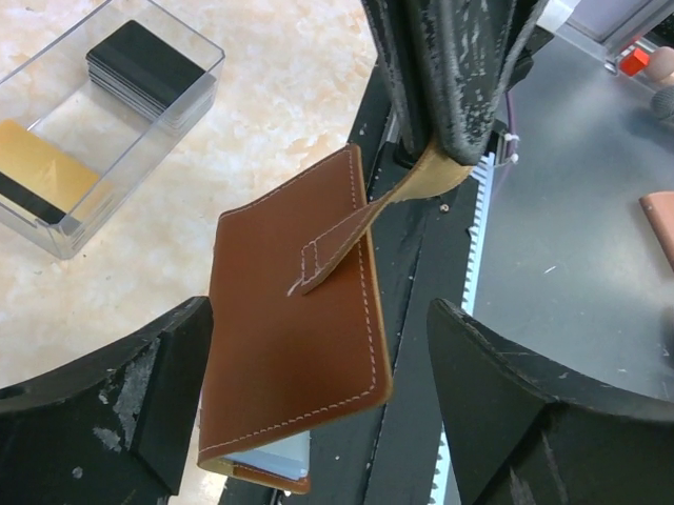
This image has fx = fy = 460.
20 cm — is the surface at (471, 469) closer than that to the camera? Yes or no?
yes

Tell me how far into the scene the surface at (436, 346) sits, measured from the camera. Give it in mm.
137 mm

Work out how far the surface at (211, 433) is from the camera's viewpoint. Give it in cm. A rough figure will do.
14 cm

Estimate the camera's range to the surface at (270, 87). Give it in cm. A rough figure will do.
45 cm

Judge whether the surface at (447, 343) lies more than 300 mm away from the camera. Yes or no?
no

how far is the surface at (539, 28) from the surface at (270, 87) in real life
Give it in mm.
243 mm

